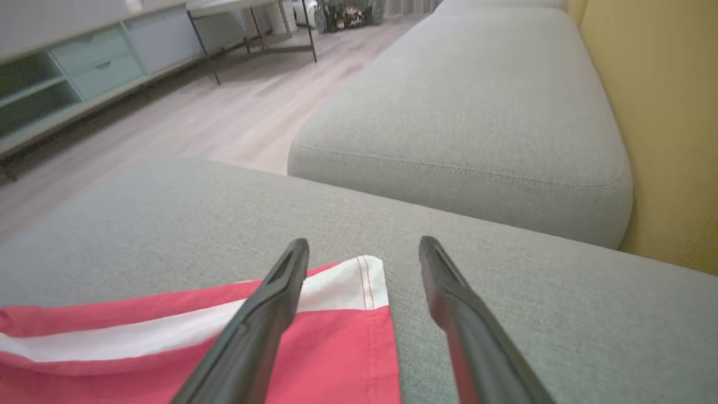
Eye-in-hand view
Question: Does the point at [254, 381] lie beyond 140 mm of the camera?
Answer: No

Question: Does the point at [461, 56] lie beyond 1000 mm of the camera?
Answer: No

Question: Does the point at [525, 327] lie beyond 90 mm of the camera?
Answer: Yes

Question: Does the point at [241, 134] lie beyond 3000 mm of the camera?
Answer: No

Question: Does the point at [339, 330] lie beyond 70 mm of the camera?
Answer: Yes

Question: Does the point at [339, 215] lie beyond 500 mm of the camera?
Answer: No

